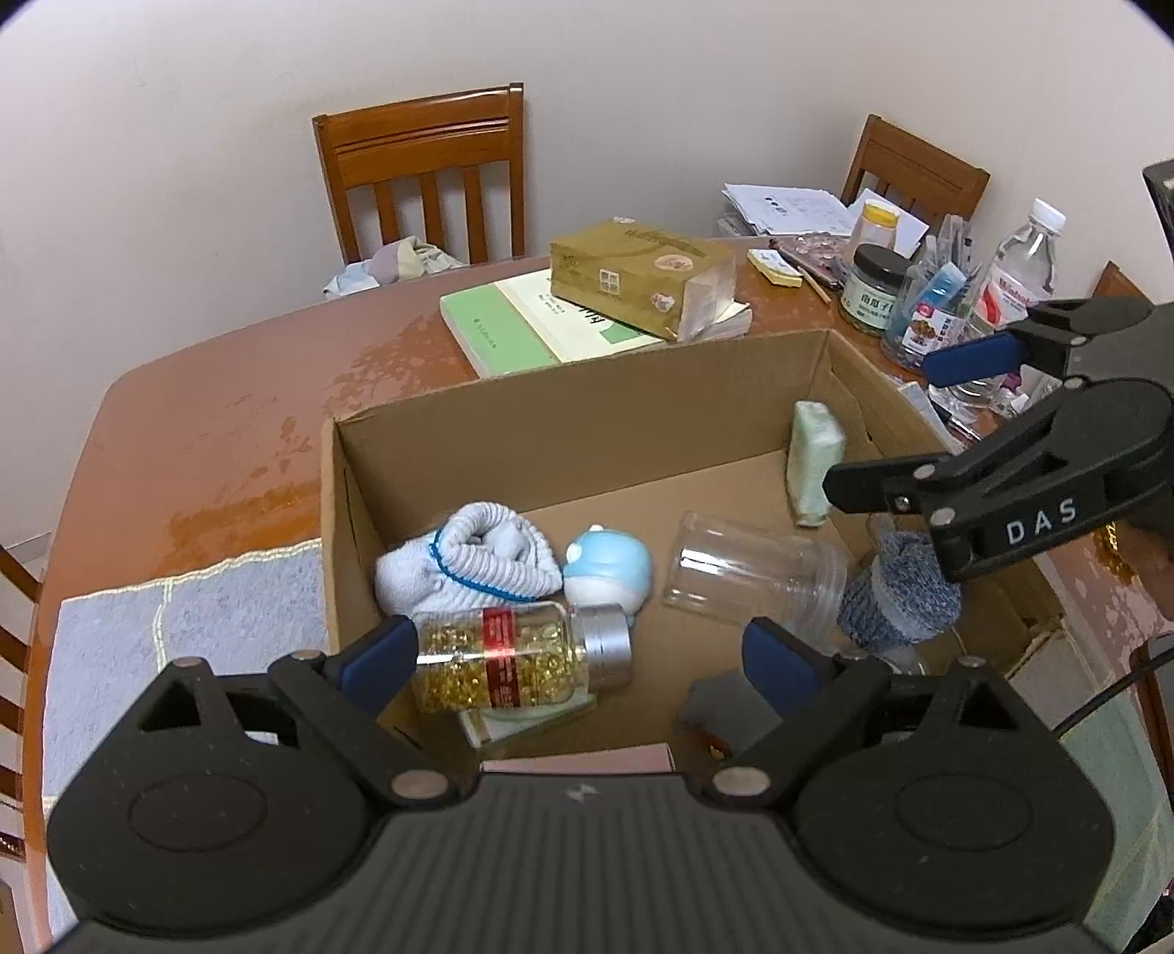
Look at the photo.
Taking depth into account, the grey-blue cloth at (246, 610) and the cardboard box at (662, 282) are 35.9 cm apart.
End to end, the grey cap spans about 3.6 cm.
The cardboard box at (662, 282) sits 38.1 cm from the camera.
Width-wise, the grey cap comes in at 1.9 cm.
